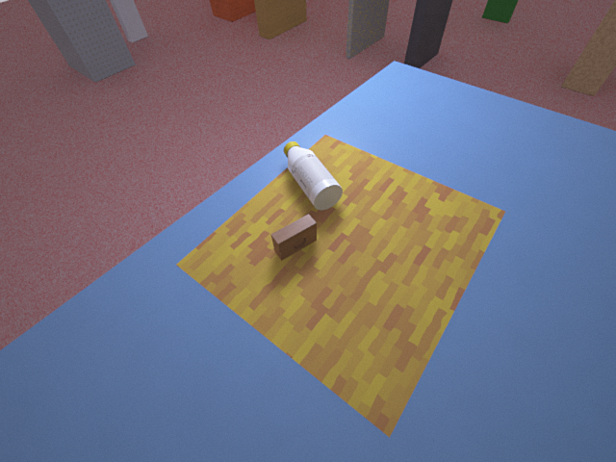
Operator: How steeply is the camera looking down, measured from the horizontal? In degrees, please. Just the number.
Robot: 53
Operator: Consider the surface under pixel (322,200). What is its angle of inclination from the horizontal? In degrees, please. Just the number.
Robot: 90
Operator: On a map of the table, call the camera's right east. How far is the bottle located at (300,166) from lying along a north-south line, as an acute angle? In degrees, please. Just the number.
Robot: 24
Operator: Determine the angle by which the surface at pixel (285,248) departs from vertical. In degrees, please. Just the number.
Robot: 0
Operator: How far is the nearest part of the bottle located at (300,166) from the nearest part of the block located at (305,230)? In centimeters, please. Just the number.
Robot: 3.5
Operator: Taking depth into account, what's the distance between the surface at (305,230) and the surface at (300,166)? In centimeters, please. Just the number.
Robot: 12.5
